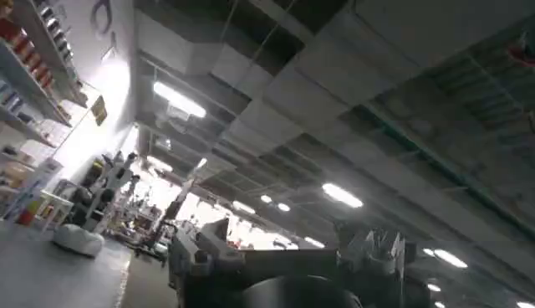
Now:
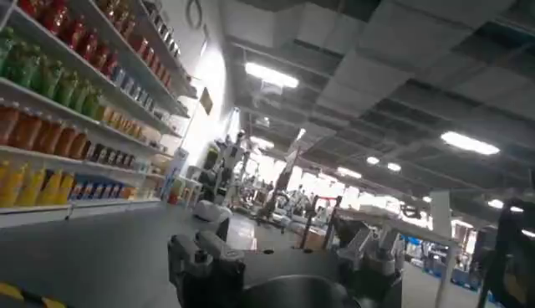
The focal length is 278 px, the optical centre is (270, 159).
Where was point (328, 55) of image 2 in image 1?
[238, 96]
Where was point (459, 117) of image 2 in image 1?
[338, 173]
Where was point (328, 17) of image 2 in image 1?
[242, 63]
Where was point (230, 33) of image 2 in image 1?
[142, 48]
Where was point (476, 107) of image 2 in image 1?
[350, 167]
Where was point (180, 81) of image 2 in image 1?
[66, 85]
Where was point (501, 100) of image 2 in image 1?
[367, 165]
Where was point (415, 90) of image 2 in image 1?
[307, 143]
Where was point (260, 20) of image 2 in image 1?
[176, 45]
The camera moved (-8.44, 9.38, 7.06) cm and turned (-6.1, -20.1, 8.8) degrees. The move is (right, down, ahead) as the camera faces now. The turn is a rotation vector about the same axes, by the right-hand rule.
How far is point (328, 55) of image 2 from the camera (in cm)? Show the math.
In image 1: (238, 96)
Lens distortion: small
Corrected for the turn = (238, 96) rotated by (6.1, 20.1, -8.8) degrees = (325, 61)
Parallax in y = 61 − 55 = 6 px, too small to triangulate
Depth ≈ 658.1 cm
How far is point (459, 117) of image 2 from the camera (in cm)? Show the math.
In image 1: (338, 173)
Lens distortion: small
Corrected for the turn = (338, 173) rotated by (6.1, 20.1, -8.8) degrees = (456, 122)
Parallax in y = 122 − 117 = 5 px, too small to triangulate
Depth ≈ 557.9 cm
